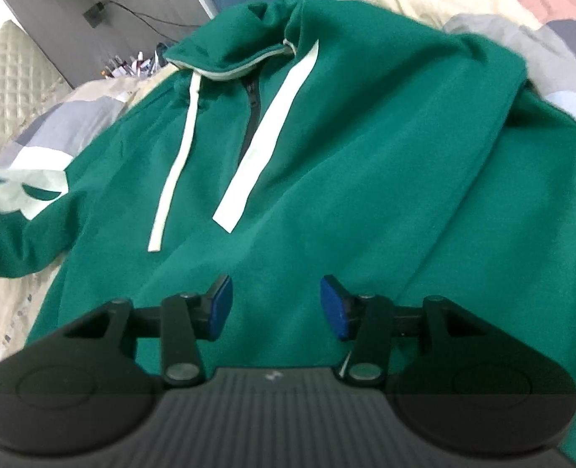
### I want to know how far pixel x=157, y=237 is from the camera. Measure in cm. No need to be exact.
Approx. 28 cm.

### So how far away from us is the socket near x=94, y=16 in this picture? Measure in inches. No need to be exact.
Approx. 35 in.

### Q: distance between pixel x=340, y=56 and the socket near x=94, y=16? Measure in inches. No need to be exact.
Approx. 54 in.

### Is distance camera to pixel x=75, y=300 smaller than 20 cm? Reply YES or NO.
NO.

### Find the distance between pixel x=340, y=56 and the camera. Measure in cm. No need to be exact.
Approx. 19 cm.

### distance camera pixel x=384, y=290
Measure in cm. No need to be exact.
Approx. 15 cm.

